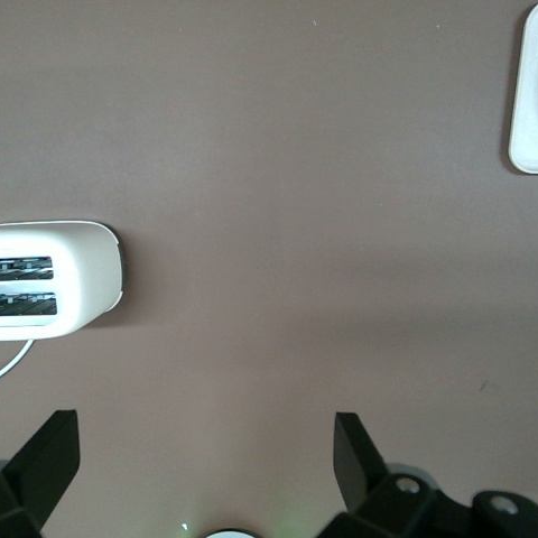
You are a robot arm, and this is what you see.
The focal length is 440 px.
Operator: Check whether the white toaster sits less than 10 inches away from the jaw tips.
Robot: No
